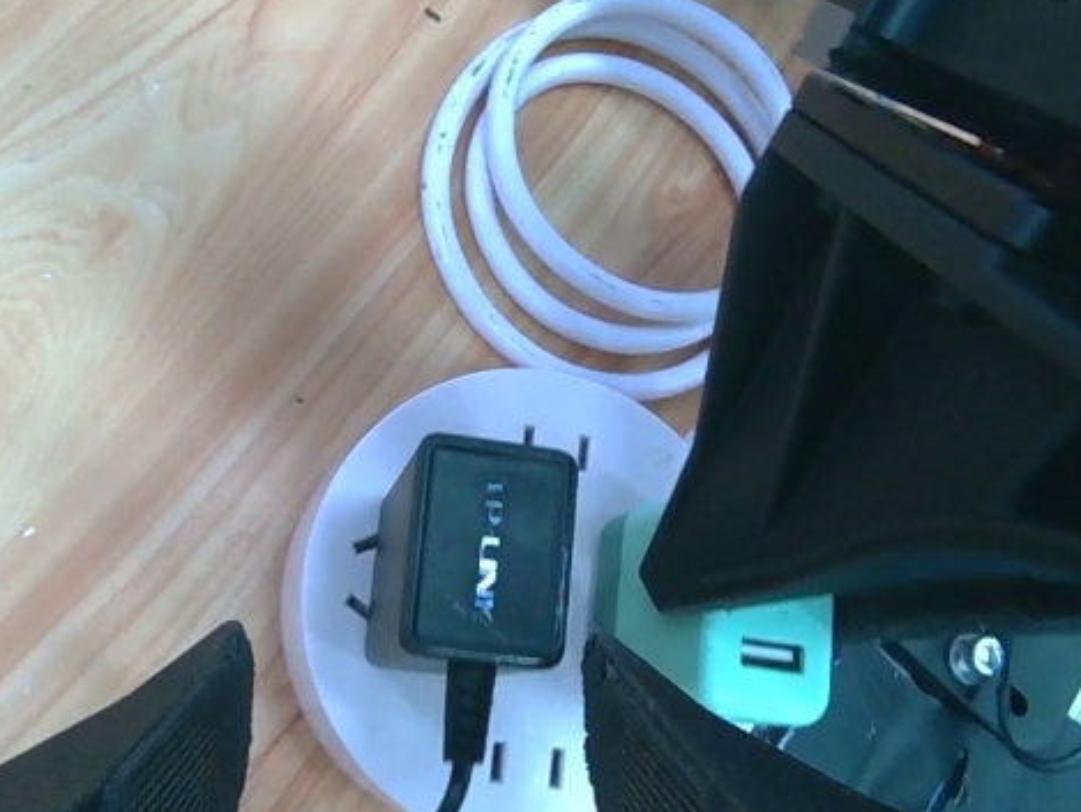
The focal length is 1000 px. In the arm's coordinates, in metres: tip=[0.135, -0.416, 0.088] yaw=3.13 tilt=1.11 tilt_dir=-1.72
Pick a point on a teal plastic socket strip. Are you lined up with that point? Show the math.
Teal plastic socket strip: pixel (750, 656)
Where the gripper would land if lowered straight down: (413, 653)
Offset right in the picture ≈ 0.057 m
Offset up in the picture ≈ 0.002 m
Picture right, in the arm's axes = (cos(yaw), sin(yaw)) = (cos(3.13), sin(3.13)) = (-1.000, 0.012)
Picture up, in the arm's axes = (-sin(yaw), cos(yaw)) = (-0.012, -1.000)
Move = offset right × picture right + offset up × picture up = 0.057 × (-1.000, 0.012) + 0.002 × (-0.012, -1.000) = (-0.057, -0.001) m
New position = tip + move = (0.135, -0.416) + (-0.057, -0.001) = (0.078, -0.417) m
Distance to move = √((-0.057)² + (-0.001)²) = 0.057 m
Lined up (within 0.02 m)? 0.057 ≥ 0.02, so no
